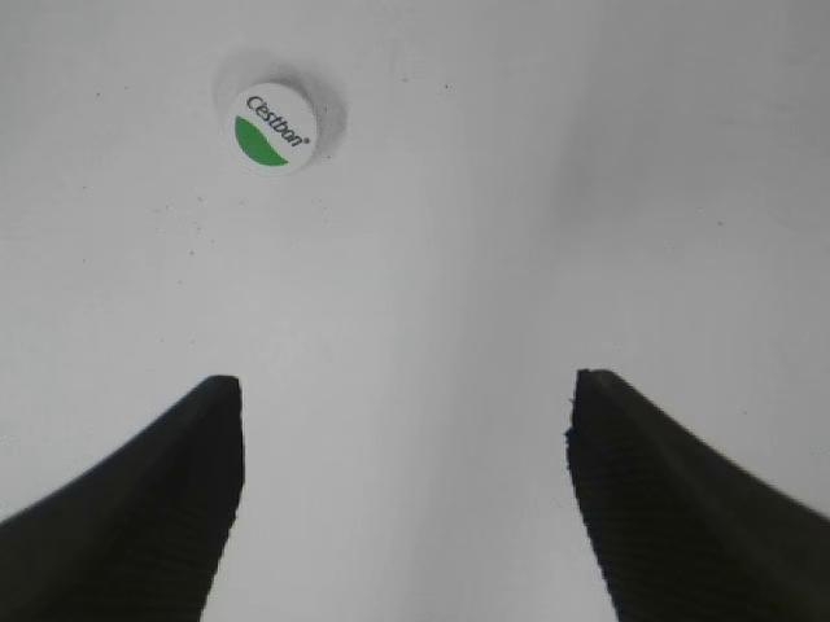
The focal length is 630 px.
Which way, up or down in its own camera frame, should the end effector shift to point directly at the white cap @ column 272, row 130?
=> Head up to aim at the white cap @ column 272, row 130.
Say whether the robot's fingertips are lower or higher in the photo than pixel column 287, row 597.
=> In the photo, the robot's fingertips appear higher than pixel column 287, row 597.
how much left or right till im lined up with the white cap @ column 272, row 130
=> Close to 4.3 centimeters to the left.
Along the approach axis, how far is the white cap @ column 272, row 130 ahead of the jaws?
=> 11.3 centimeters along the approach axis.
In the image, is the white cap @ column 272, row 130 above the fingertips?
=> Yes.
